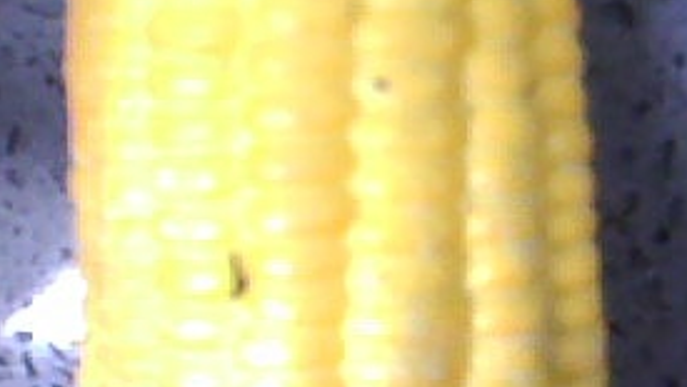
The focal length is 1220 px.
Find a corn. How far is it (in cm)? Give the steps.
Pixel: (338, 178)
Edge pixels: (88, 291), (597, 267)
Apparent size = sqrt((597 - 88)^2 + (291 - 267)^2) = 510 px
Physical size ≈ 4.0 cm
Distance = focal length * physical size / apparent size = 1220 * 4.0 / 510 = 9.6 cm
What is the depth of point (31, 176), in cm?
13.7
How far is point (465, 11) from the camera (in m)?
0.090
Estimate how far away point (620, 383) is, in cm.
13.0
